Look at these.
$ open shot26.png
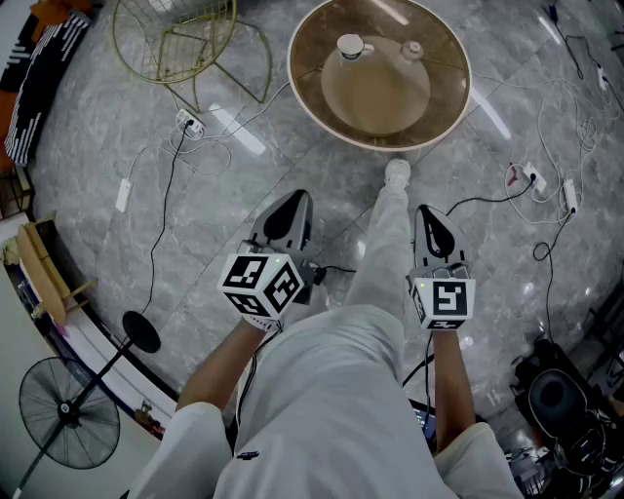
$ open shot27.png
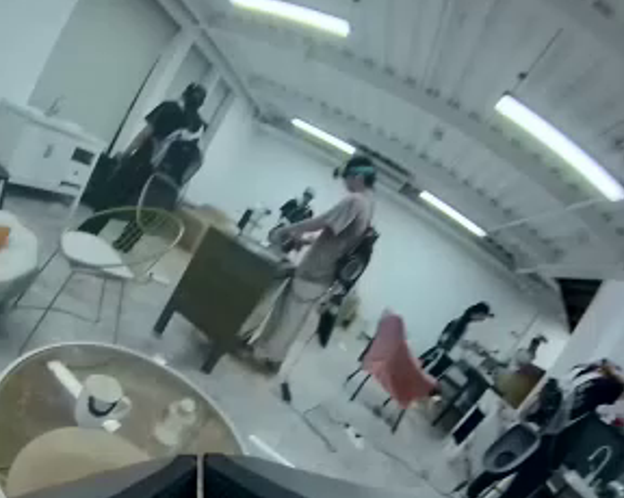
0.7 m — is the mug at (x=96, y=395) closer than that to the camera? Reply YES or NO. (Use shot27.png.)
YES

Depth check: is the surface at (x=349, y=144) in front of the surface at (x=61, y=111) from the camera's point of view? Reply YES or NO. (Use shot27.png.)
NO

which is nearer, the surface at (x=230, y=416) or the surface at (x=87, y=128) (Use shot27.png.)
surface at (x=230, y=416)

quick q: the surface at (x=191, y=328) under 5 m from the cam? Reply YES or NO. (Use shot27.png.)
YES

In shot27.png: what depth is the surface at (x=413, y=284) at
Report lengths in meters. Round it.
5.6

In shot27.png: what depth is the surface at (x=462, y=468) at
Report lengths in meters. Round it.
3.0

